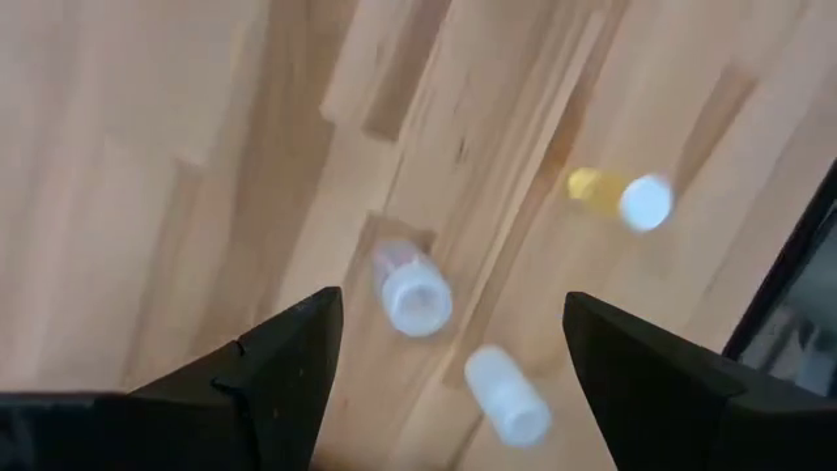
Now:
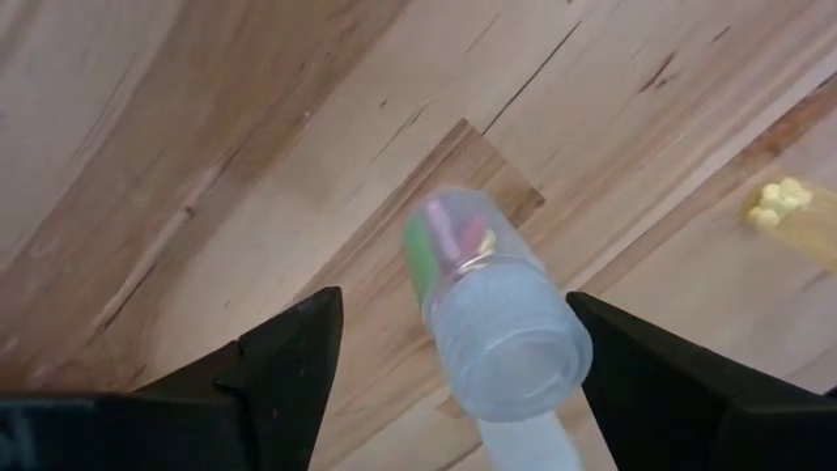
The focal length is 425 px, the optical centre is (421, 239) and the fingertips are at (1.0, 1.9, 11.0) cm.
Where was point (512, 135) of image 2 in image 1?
[399, 209]
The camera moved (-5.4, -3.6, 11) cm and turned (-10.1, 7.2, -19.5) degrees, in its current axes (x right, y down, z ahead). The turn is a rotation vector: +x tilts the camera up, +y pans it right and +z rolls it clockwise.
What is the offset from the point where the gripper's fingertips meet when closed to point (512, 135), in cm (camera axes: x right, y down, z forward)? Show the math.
In image 1: (399, 209)
Lens distortion: small
Corrected for the turn = (399, 209) rotated by (10.1, -7.2, 19.5) degrees = (369, 117)
Parallax in x = 369 - 512 = -143 px
Pixels from centre = 369 - 421 = -52 px
Depth = (focal length · move right - pixels from centre · move ahead) / parallax = (425 · (-5.4) - (-52) · 11) / (-143) = (-2295 - (-572)) / (-143) = -1723 / (-143) = 12.0 cm
Right of the camera = (x - centre x) · depth / focal length = (512 - 421) · 12.0 / 425 = 2.6 cm
Down from the camera = (y - centre y) · depth / focal length = (135 - 239) · 12.0 / 425 = -2.9 cm
From the fingertips = (right, down, depth) - fingertips = (2.6, -2.9, 12.0) - (1.0, 1.9, 11.0) = (1.6, -4.8, 1.0) cm
Would the fingertips close on that exact spot? no
